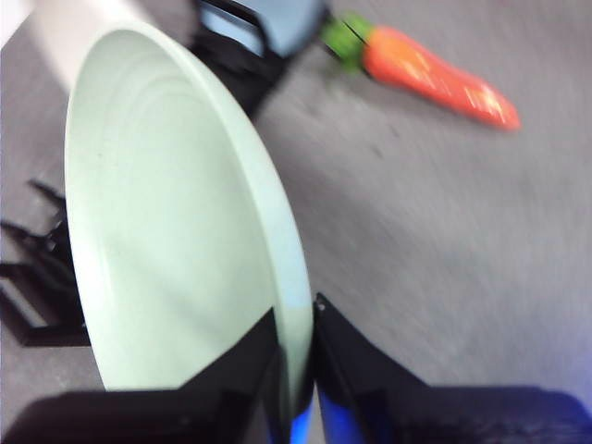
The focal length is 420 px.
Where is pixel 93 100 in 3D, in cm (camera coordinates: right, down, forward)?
(-9.6, -5.6, 19.3)

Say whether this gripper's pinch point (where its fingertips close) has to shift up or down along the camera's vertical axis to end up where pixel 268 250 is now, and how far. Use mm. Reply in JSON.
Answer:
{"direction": "up", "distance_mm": 20}

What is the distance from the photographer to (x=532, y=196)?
328 mm

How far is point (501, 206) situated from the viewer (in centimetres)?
33.2

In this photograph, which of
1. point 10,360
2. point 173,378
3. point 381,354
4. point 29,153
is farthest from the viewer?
point 29,153

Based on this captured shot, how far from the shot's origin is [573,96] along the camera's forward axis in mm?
339

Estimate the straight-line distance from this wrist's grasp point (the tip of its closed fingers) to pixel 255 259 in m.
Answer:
0.028

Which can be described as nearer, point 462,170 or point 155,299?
point 155,299

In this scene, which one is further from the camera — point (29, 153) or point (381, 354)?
point (29, 153)

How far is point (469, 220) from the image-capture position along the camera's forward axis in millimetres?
335

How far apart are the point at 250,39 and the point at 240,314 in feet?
1.053

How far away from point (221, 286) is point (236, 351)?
0.081 metres

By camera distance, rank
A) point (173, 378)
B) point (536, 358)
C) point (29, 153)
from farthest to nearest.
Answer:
point (29, 153) > point (536, 358) > point (173, 378)

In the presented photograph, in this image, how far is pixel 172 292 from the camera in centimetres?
19.9

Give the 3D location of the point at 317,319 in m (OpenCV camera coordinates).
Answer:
(0.004, 0.026, 0.111)

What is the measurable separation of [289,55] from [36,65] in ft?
1.206

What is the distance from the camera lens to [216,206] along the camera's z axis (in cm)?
16.6

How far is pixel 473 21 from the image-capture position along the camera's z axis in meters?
0.382

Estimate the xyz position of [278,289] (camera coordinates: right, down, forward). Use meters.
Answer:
(-0.006, 0.016, 0.098)

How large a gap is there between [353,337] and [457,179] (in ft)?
0.916

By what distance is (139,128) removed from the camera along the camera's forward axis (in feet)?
0.623

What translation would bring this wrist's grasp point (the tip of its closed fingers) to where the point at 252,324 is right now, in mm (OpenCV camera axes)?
(-19, 11, 23)

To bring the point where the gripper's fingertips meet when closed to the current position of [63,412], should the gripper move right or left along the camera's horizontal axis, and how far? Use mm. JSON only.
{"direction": "left", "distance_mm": 30}

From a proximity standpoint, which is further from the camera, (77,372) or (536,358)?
(77,372)

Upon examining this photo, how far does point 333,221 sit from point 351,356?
0.280 metres

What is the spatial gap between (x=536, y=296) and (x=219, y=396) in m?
0.313

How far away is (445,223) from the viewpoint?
340 mm
